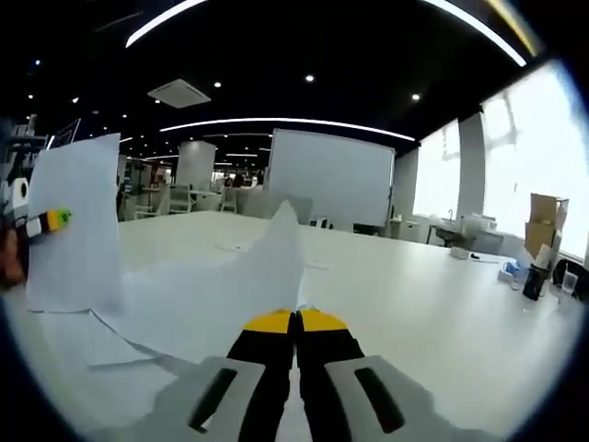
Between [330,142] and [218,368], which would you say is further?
[330,142]

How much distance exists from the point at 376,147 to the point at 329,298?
130.4 cm

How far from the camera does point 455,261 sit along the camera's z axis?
59.8cm

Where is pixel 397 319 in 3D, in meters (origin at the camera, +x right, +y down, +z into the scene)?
(0.158, 0.148, 0.243)

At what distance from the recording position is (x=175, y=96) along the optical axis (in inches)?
94.35

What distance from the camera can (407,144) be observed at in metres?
4.184

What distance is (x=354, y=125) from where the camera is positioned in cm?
376.3

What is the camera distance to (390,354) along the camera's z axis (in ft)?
0.552

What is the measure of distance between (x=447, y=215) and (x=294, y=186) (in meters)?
2.791

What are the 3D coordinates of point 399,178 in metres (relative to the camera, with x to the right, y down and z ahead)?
(3.041, -1.324, 4.928)

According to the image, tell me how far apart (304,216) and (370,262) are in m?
0.656

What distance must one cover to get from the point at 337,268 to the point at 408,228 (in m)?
2.973

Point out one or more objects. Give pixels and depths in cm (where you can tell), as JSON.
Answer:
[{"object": "white table", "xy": [413, 305], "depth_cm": 28.5}, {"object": "whiteboard", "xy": [331, 174], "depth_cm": 130.7}, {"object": "dark cup", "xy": [531, 282]}, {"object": "cardboard box", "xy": [545, 215]}]

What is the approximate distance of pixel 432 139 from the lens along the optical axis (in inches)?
123.04

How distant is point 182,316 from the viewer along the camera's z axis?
0.193 meters

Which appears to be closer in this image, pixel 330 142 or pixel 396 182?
pixel 330 142

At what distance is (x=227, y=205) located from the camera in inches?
142.59

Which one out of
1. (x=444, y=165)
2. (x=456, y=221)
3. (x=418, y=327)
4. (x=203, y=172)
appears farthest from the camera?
(x=203, y=172)
